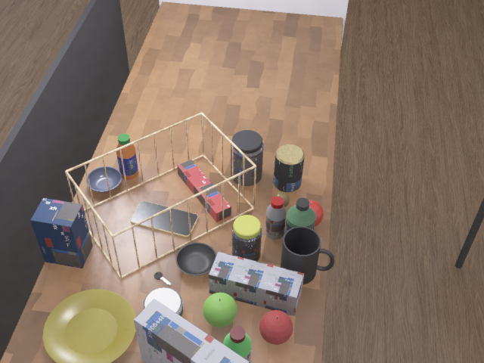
<question>Is the width of the box located at (62, 232) above 0.07 m? (yes/no)</question>
<answer>yes</answer>
<question>Give me the depth of the bottle located at (275, 218). In m, please. Just the number.</question>
<answer>1.48</answer>
<question>I'd like to know the width of the bottle located at (275, 218). In m, please. Just the number.</question>
<answer>0.05</answer>
